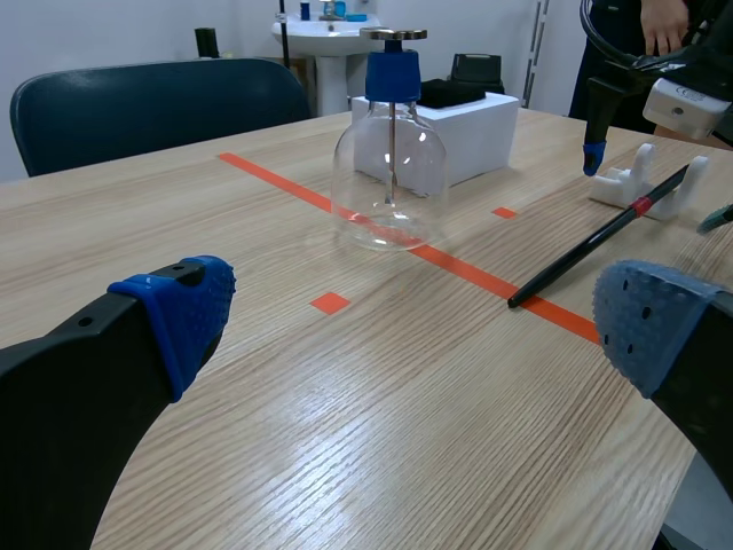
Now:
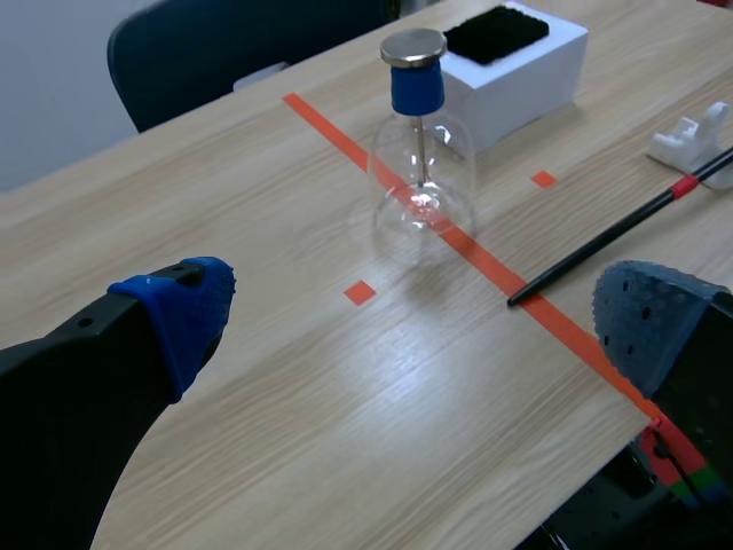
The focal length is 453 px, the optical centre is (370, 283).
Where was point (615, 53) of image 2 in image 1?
[529, 141]
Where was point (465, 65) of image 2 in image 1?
[418, 108]
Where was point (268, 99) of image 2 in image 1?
[200, 155]
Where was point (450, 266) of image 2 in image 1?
[432, 277]
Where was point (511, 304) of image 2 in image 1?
[512, 305]
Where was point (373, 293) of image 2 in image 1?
[348, 303]
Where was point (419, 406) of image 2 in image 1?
[437, 412]
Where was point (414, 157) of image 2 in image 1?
[390, 151]
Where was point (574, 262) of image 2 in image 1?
[565, 266]
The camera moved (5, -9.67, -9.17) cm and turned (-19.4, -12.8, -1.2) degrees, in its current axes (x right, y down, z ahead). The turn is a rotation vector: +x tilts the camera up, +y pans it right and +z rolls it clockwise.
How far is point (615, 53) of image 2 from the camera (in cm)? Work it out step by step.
In image 1: (529, 141)
Lens distortion: small
Corrected for the turn = (529, 141) rotated by (19.4, 12.8, 1.2) degrees = (712, -86)
Parallax in y = -86 - 53 = -139 px
Pixels from centre = -86 - 283 = -369 px
Depth = (focal length × move down - pixels from centre × move ahead) / parallax = (453 × (-9.67) - (-369) × (-9.17)) / (-139) = (-4380.51 - 3383.73) / (-139) = -7764.24 / (-139) = 55.9 cm
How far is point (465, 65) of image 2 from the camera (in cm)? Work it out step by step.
In image 1: (418, 108)
Lens distortion: small
Corrected for the turn = (418, 108) rotated by (19.4, 12.8, 1.2) degrees = (557, -121)
Parallax in y = -121 - 65 = -186 px
Pixels from centre = -121 - 283 = -404 px
Depth = (focal length × move down - pixels from centre × move ahead) / parallax = (453 × (-9.67) - (-404) × (-9.17)) / (-186) = (-4380.51 - 3704.68) / (-186) = -8085.19 / (-186) = 43.5 cm
